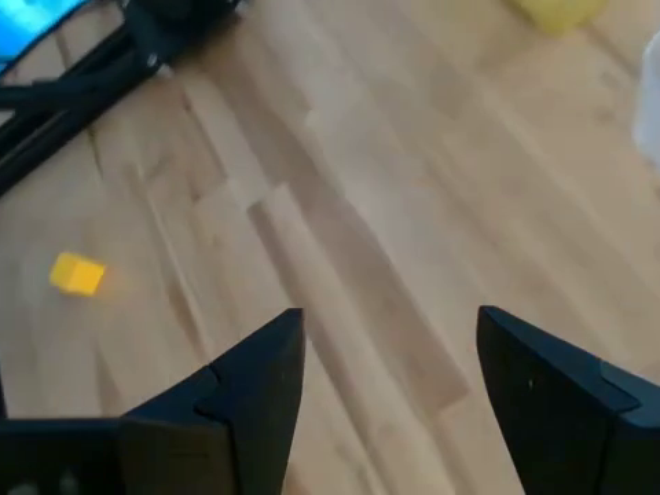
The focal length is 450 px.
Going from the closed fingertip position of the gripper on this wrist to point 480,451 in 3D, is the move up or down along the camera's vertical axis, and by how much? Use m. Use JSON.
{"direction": "down", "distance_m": 0.117}

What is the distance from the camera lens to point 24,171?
54.0cm

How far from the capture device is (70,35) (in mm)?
589

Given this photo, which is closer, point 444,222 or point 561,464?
point 561,464

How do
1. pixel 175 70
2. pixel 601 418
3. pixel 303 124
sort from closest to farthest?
pixel 601 418
pixel 303 124
pixel 175 70

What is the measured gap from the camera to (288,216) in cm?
39.3

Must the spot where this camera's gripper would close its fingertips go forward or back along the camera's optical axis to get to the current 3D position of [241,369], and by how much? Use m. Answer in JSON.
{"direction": "back", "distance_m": 0.034}

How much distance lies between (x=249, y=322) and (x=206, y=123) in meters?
0.214

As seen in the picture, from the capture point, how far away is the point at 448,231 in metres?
0.336

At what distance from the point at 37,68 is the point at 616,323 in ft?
2.323

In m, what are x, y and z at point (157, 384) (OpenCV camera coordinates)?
(-0.151, 0.120, 0.396)

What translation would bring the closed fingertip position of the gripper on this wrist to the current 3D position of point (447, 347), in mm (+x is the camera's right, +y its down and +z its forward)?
(68, 53, 206)

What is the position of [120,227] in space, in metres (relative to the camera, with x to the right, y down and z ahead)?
(-0.214, -0.020, 0.465)

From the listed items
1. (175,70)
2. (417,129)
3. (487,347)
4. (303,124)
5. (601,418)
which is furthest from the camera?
(175,70)

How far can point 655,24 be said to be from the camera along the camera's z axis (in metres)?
0.320

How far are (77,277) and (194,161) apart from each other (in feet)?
0.511

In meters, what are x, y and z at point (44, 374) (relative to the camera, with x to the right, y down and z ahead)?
(-0.280, 0.125, 0.449)

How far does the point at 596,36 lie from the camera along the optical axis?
33.4cm

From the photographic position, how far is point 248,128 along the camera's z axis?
437 millimetres

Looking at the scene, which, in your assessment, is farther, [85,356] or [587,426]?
[85,356]

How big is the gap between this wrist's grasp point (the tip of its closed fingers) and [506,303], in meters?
0.228

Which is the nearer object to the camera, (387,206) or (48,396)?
(387,206)

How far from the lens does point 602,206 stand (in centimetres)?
30.0

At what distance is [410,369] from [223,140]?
0.282 meters

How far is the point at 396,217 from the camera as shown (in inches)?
13.99

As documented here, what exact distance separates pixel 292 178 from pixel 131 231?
18.1 cm

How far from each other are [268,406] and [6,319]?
1.758ft
